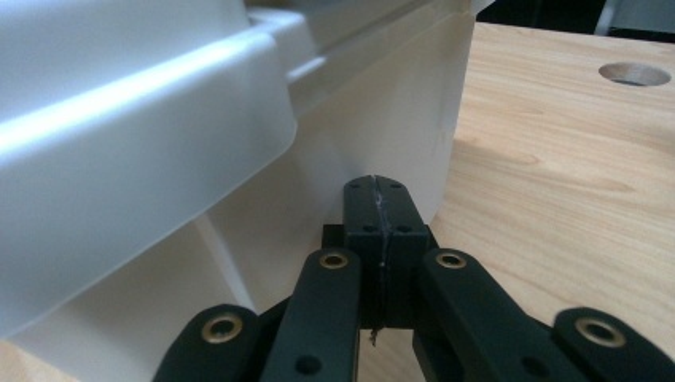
Depth to the spot at pixel (628, 199), please. I need it in metres. Format: JSON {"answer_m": 0.193}
Estimate depth: the spot at pixel (378, 42). I need it in metres. Format: JSON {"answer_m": 0.087}
Which has more distance from the camera: the spot at pixel (207, 136) or the spot at pixel (411, 266)? Format: JSON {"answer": "spot at pixel (411, 266)"}
What's the distance to the spot at pixel (532, 360) from the camera position, in metres? Format: JSON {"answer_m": 0.048}
Camera-wise, the spot at pixel (537, 50) or the spot at pixel (637, 112), which is closer? Format: JSON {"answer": "spot at pixel (637, 112)"}
Report the point-to-point distance between the spot at pixel (411, 266) and the spot at pixel (628, 199). I need it in metres. Format: JSON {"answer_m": 0.187}
